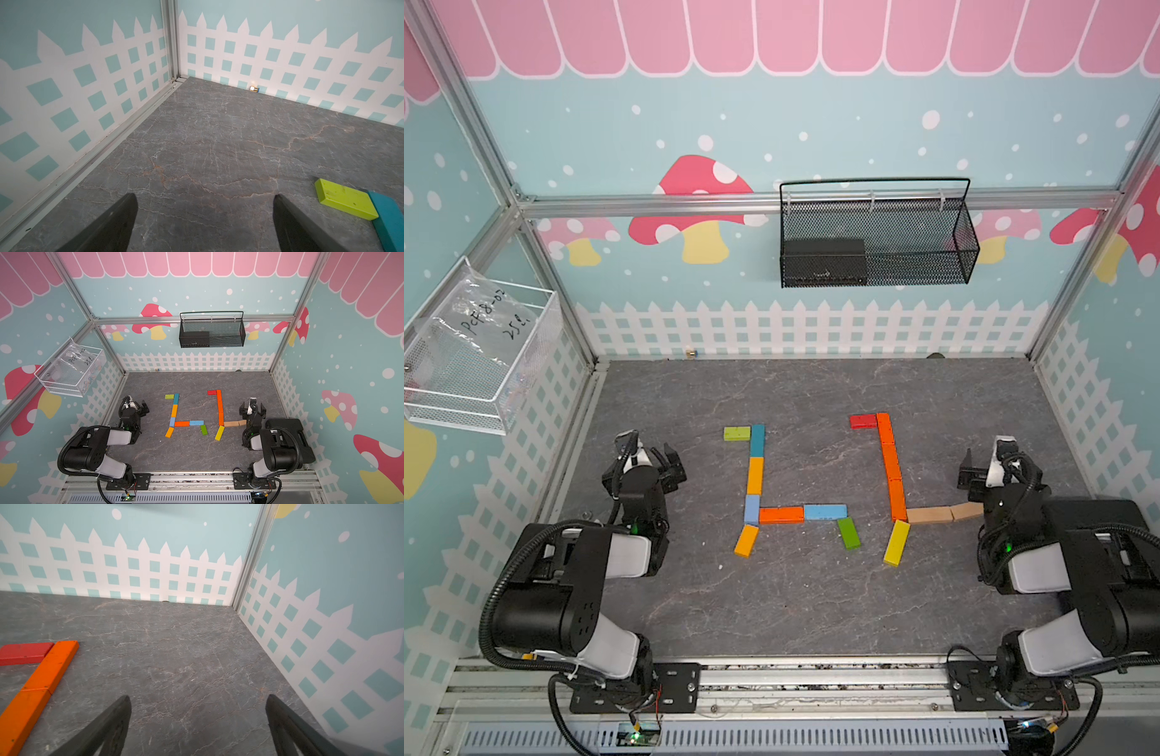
range to the orange column near x=54, y=665 from gripper tips = 24.0 cm
